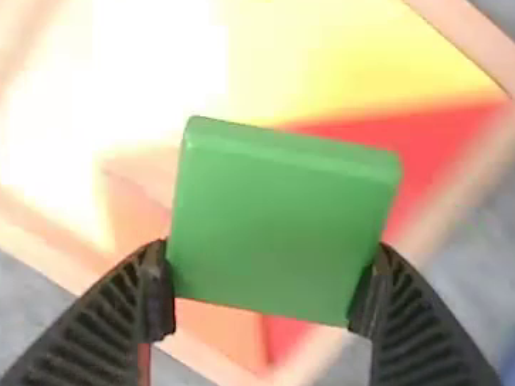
How wide is the green square at pixel (278, 210) from the gripper's point of view? [cm] Digits only.
Answer:
3.7
Estimate the distance between the camera and the green square at pixel (278, 210). [cm] Digits only.
Answer:
11.4
